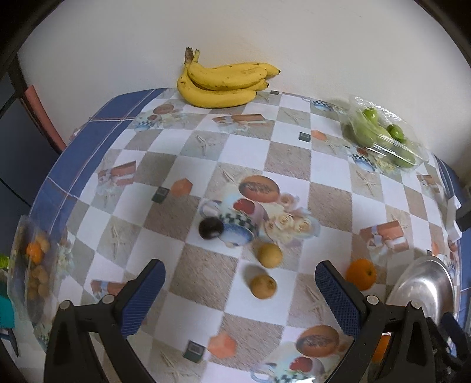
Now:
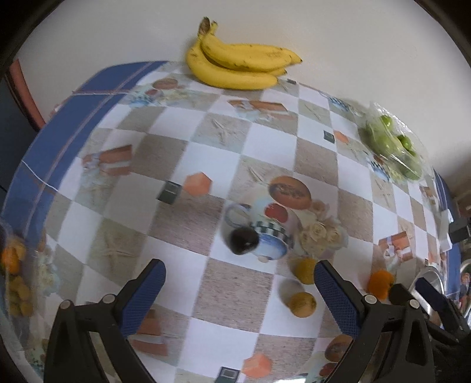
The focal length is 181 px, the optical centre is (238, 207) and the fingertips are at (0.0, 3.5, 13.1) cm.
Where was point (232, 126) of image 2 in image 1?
[212, 139]
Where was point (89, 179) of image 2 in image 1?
[103, 189]
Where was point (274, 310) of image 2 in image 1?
[238, 291]
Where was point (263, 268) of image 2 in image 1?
[230, 253]
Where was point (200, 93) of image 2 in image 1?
[190, 114]
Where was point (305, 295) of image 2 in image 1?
[263, 277]
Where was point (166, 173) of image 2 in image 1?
[159, 181]
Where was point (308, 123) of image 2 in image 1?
[283, 127]
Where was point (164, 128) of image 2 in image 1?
[160, 146]
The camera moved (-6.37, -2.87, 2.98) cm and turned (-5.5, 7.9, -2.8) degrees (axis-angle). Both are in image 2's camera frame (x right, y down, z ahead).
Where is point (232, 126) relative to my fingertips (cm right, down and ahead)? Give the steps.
Match in image 1: (212, 139)
Lens distortion: small
Corrected for the turn = (212, 139) rotated by (5.5, -7.9, 2.8) degrees = (188, 114)
Disparity in x = 188 − 232 = -44 px
Pixels from centre = 188 − 238 = -50 px
Depth = (focal length × move right − pixels from centre × move ahead) ÷ disparity = (181 × (-6.37) − (-50) × 2.98) ÷ (-44) = (-1152.97 − (-149)) ÷ (-44) = -1003.97 ÷ (-44) = 22.8 cm
Right of the camera ≈ -0.9 cm
Down from the camera ≈ -11.0 cm
From the fingertips = (right, down, depth) − fingertips = (-0.9, -11.0, 22.8) − (0.0, 3.5, 13.1) = (-0.9, -14.5, 9.7) cm
Would the fingertips close on that exact spot? no
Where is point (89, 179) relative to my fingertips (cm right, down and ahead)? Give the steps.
Match in image 1: (103, 189)
Lens distortion: too large to triangulate
Depth ≈ 17.7 cm
Right of the camera ≈ -19.8 cm
Down from the camera ≈ -3.7 cm
From the fingertips = (right, down, depth) − fingertips = (-19.8, -3.7, 17.7) − (0.0, 3.5, 13.1) = (-19.8, -7.2, 4.6) cm
Would the fingertips close on that exact spot? no
